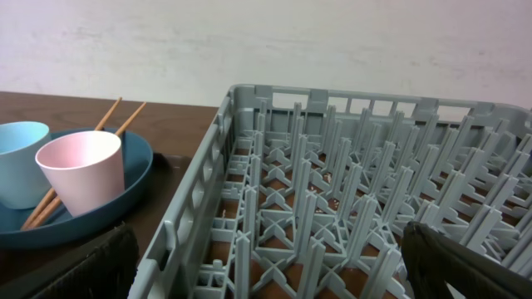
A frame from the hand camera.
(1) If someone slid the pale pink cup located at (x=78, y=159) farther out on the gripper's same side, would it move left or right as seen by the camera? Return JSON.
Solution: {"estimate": "left"}
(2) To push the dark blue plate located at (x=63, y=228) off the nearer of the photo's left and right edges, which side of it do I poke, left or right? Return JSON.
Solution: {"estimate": "right"}
